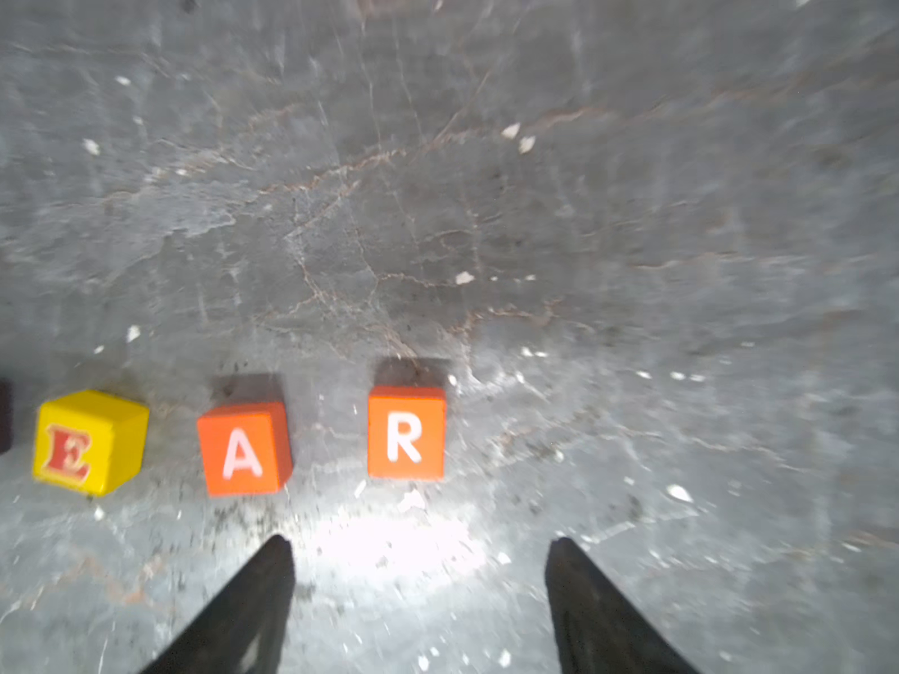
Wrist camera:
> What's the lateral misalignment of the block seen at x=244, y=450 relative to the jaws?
Left by 7.0 centimetres.
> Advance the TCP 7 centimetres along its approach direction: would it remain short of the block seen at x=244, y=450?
No.
